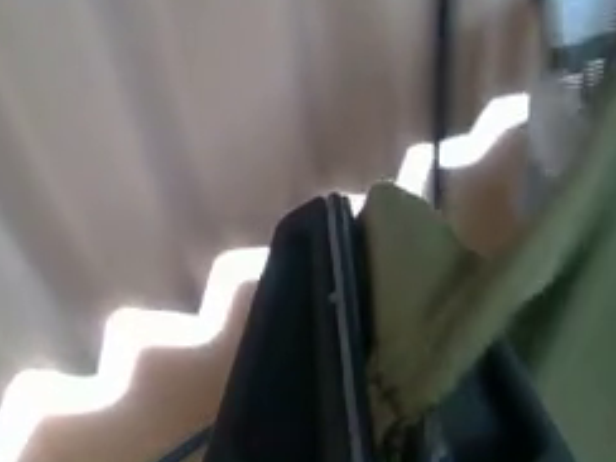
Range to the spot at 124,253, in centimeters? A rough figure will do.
104 cm.

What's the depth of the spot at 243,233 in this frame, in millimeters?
1140 mm.

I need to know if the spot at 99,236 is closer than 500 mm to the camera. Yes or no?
No.

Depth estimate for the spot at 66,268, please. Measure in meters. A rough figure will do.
1.00 m.

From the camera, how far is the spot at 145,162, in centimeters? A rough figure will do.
95 cm.

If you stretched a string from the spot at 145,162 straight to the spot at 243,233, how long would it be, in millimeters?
227 mm.

